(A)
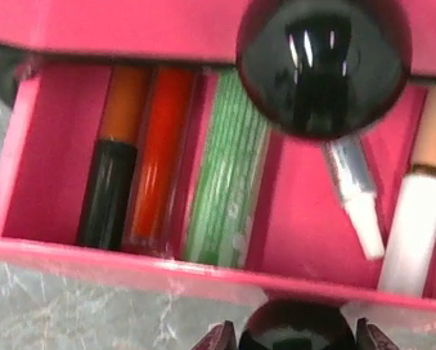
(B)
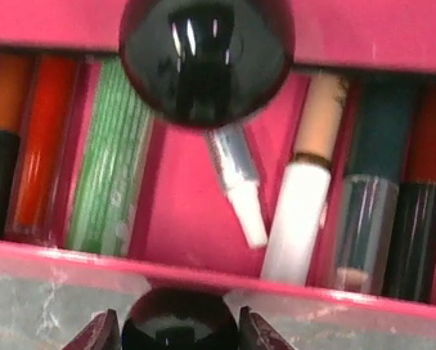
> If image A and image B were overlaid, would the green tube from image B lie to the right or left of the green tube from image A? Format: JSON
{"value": "left"}
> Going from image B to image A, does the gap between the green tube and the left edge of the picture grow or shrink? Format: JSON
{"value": "grow"}
